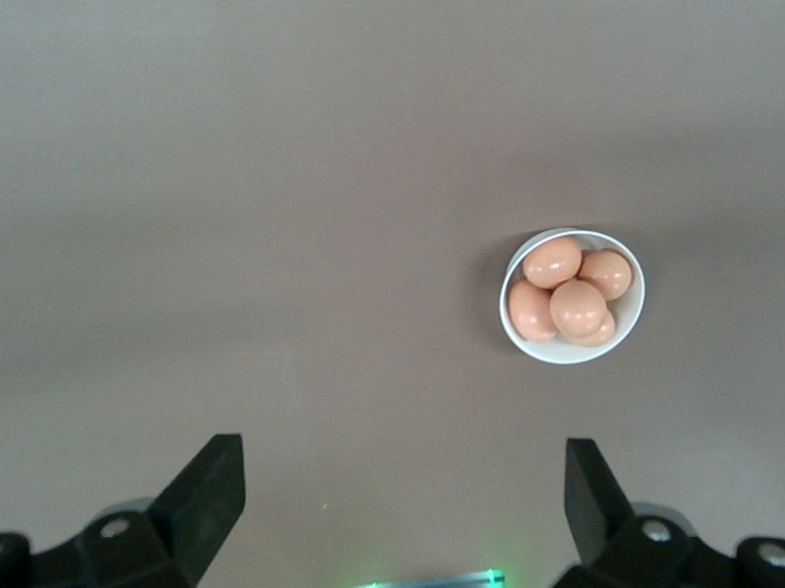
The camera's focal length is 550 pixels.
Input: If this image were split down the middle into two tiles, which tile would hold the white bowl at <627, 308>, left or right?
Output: Right
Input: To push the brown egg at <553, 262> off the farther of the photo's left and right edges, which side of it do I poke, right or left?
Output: Right
